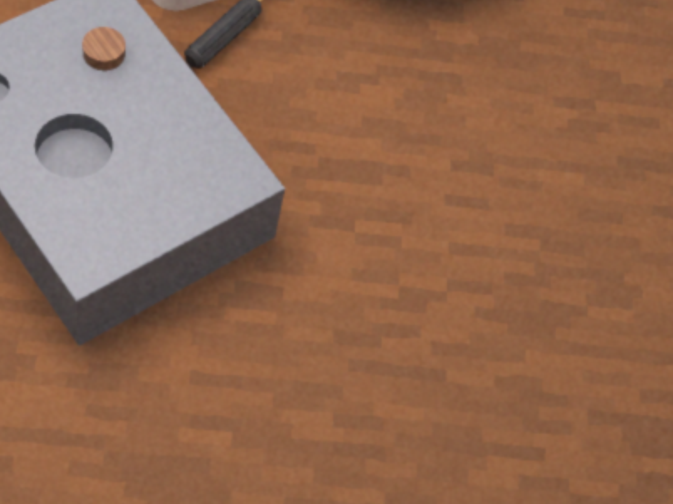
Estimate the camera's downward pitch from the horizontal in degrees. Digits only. 59
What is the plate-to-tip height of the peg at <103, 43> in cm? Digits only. 1
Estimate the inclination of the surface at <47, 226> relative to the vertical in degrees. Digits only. 90
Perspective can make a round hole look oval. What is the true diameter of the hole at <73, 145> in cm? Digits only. 5
